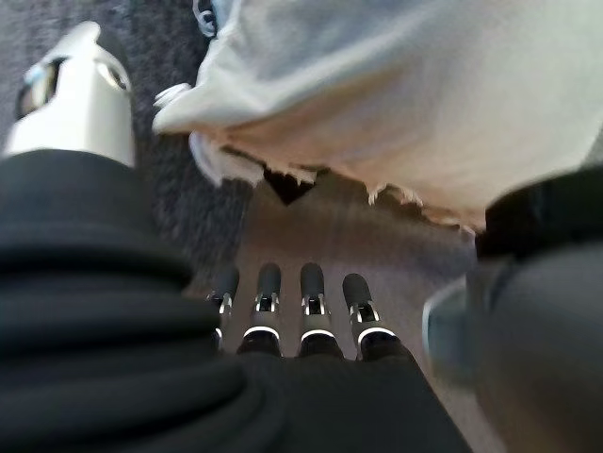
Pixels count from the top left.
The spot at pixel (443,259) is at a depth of 35.9 cm.
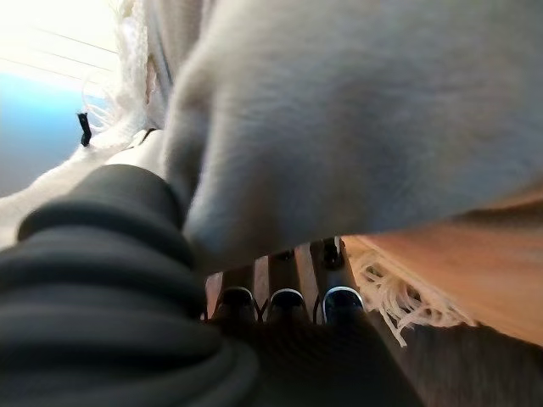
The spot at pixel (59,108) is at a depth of 57.2 cm.
